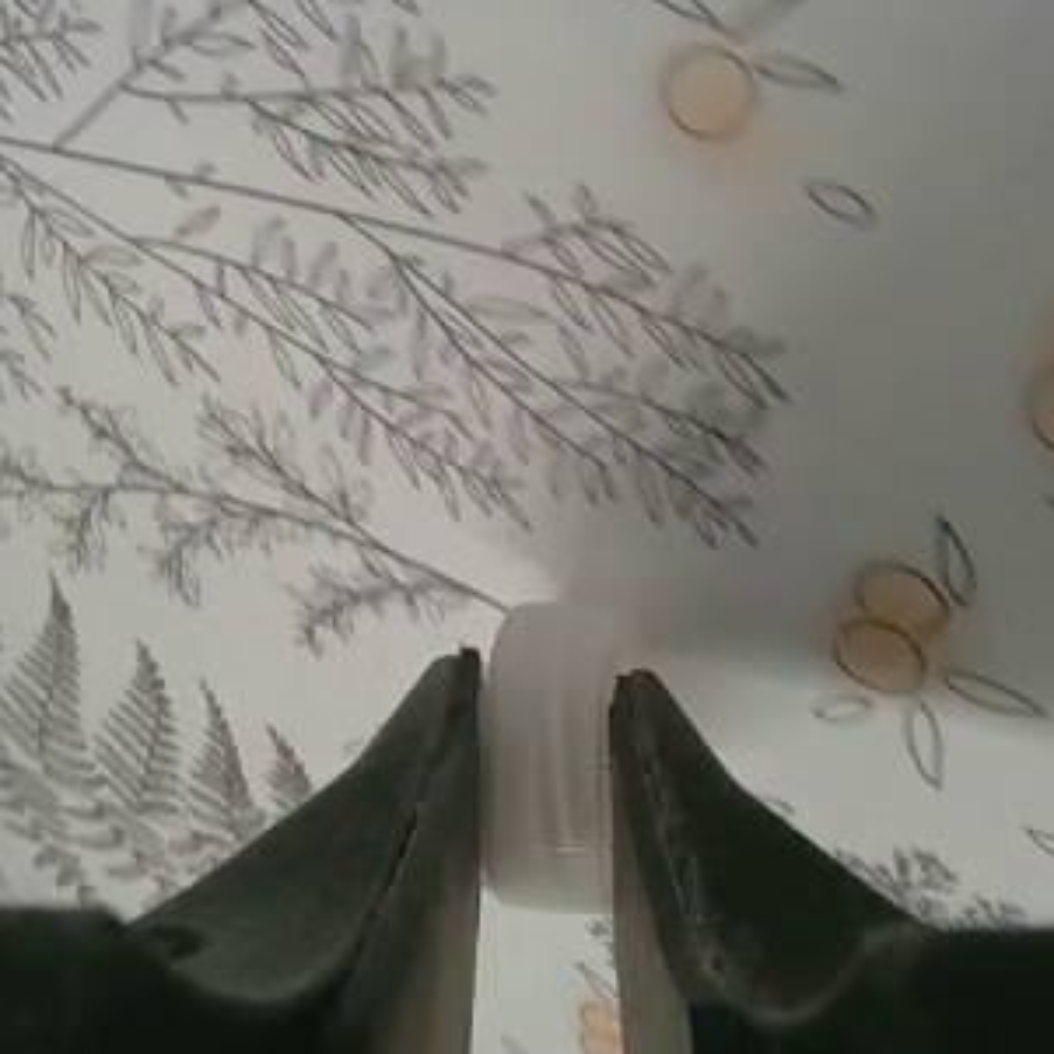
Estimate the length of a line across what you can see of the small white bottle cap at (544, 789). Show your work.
True span: about 3.3 cm
Endpoints: (540, 903), (553, 602)
Span in pixels = sqrt((553 - 540)^2 + (903 - 602)^2) = 301 px
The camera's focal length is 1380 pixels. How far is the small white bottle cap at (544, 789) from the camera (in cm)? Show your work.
Depth = focal length * true span / span in pixels = 1380 * 3.3 / 301 = 15.1 cm
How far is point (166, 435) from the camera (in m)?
0.181
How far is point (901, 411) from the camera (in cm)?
12.4
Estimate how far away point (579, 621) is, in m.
0.156
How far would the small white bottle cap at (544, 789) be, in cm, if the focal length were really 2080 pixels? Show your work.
Depth = focal length * true span / span in pixels = 2080 * 3.3 / 301 = 22.8 cm
